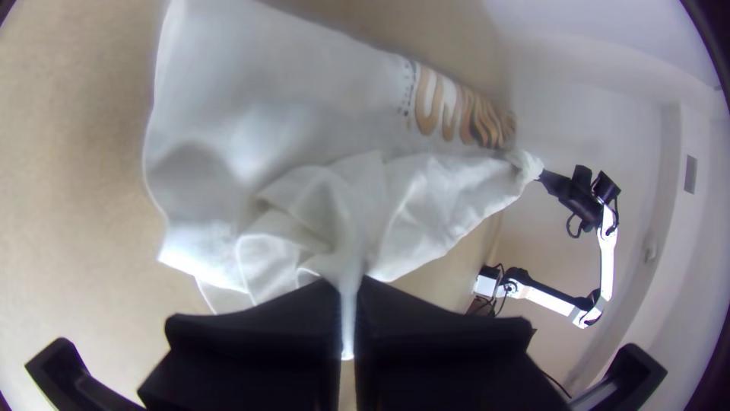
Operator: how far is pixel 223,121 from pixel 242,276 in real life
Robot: ~0.067 meters.
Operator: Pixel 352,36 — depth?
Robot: ~0.132 meters.
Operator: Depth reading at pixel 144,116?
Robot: ~0.069 meters.
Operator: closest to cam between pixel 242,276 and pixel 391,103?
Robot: Pixel 242,276.
